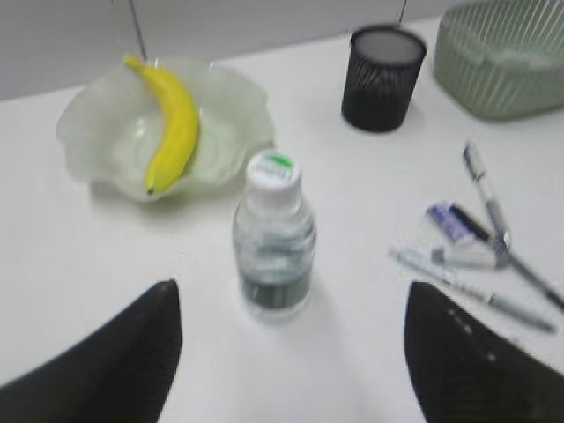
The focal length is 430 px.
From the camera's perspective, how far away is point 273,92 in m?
0.61

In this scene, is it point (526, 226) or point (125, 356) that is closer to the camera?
point (125, 356)

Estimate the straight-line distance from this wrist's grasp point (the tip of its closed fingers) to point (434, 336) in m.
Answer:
0.04

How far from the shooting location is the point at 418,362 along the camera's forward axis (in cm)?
10.8

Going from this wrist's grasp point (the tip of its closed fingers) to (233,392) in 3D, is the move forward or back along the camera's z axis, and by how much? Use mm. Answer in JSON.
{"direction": "forward", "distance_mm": 217}

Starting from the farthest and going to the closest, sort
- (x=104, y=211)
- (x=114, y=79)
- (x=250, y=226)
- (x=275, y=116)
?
(x=275, y=116)
(x=114, y=79)
(x=104, y=211)
(x=250, y=226)

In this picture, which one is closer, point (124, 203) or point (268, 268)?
point (268, 268)

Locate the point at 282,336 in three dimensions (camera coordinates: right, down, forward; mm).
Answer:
(0, 120, 369)

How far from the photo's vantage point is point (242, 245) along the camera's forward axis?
27.8cm

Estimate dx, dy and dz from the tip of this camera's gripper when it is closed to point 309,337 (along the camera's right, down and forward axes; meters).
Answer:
(0.021, 0.090, 0.249)

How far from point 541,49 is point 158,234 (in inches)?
22.26

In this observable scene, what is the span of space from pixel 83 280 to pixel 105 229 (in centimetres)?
5.8

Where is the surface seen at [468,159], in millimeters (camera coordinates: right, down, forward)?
(228, -43, 534)

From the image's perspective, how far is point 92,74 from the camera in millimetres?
539

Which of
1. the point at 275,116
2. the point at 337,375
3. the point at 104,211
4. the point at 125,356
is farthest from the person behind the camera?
the point at 275,116

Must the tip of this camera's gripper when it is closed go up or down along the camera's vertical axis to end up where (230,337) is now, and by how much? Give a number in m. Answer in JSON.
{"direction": "down", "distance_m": 0.088}

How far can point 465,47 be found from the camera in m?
0.55

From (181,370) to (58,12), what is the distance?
1.299 ft

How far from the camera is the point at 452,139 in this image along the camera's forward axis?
55.8 centimetres

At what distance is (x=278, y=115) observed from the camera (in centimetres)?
57.2

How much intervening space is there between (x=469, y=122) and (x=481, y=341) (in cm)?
55.3

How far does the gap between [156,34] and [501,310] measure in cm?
48.6

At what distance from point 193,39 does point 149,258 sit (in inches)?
11.75

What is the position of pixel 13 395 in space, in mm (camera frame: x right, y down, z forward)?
(-42, 31, 68)

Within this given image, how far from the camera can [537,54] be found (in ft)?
1.99

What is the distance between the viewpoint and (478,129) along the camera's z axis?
1.879 ft

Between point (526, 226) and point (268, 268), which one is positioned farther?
point (526, 226)
